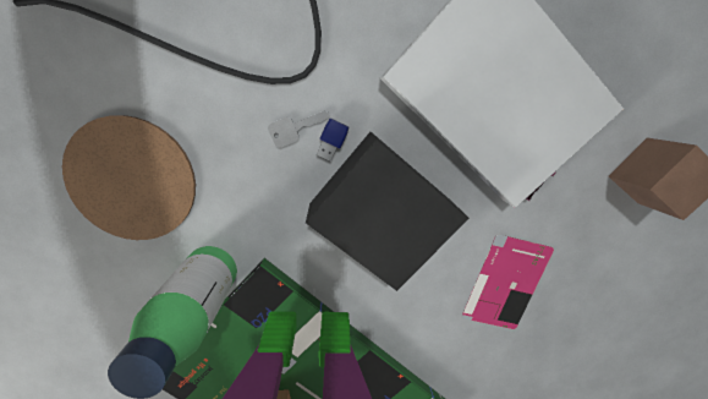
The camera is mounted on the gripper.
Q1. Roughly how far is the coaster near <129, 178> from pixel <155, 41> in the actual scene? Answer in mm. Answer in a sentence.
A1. The estimated distance from pixel <155, 41> to the coaster near <129, 178> is 104 mm.

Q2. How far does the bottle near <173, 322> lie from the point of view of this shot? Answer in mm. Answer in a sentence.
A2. The picture puts the bottle near <173, 322> at a depth of 199 mm.

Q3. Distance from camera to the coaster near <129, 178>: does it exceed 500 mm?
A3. No.

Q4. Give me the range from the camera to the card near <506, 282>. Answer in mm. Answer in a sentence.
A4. From the viewpoint of this photo, the card near <506, 282> is 307 mm away.

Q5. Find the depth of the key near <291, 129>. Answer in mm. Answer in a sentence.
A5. The key near <291, 129> sits 254 mm from the camera.

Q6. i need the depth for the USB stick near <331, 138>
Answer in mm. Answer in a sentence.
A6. In camera coordinates, the USB stick near <331, 138> has a depth of 251 mm.

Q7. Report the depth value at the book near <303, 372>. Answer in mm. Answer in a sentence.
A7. The distance from the camera to the book near <303, 372> comes out to 311 mm.

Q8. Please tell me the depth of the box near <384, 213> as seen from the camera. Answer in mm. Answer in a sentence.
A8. The depth of the box near <384, 213> is 234 mm.

